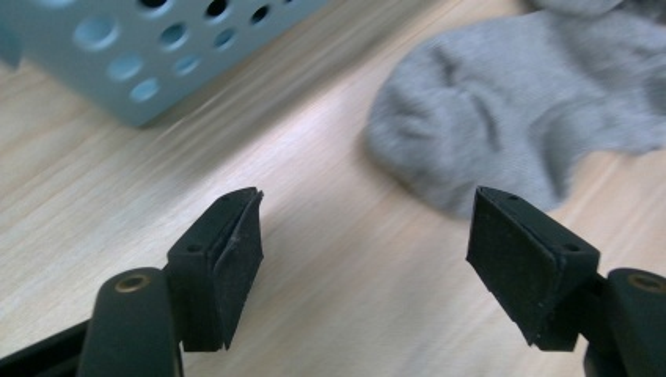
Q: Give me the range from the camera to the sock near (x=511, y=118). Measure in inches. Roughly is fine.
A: roughly 5 in
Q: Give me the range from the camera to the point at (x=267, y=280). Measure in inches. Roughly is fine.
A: roughly 5 in
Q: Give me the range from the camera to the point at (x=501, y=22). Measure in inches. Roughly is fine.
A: roughly 6 in
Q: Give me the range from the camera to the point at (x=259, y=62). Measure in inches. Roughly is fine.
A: roughly 5 in
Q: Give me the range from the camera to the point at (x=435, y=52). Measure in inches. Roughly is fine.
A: roughly 5 in
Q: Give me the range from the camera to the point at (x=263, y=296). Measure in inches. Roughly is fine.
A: roughly 5 in
